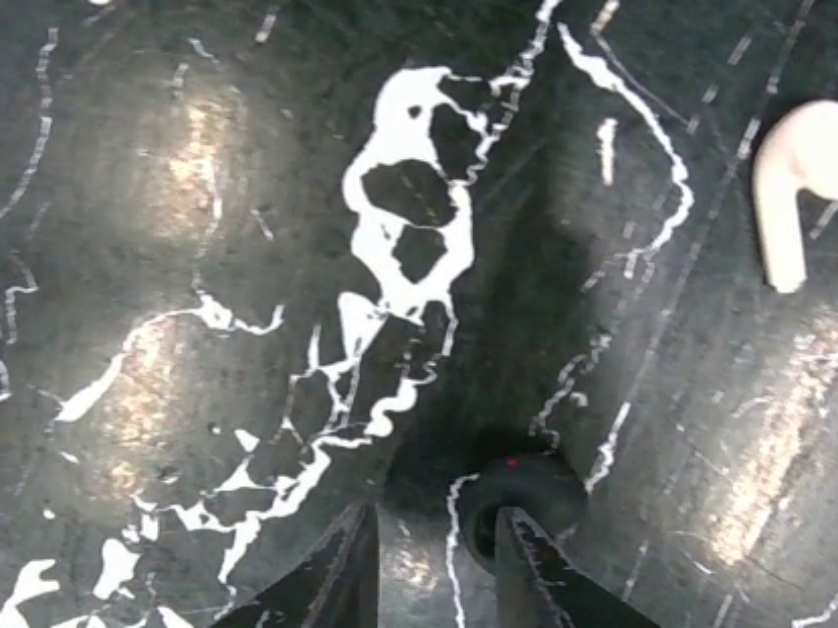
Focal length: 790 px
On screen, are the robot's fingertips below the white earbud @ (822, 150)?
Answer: Yes.
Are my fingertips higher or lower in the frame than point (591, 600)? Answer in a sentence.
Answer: The fingertips are higher in the frame.
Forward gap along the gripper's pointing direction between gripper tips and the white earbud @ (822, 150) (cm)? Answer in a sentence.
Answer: Only counting the approach direction, the white earbud @ (822, 150) is forward of the fingertip plane by 3.4 cm.
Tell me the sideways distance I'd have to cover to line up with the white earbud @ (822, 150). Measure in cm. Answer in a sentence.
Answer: The horizontal offset in the image from the tool tip to the white earbud @ (822, 150) is 6.4 cm to the right.
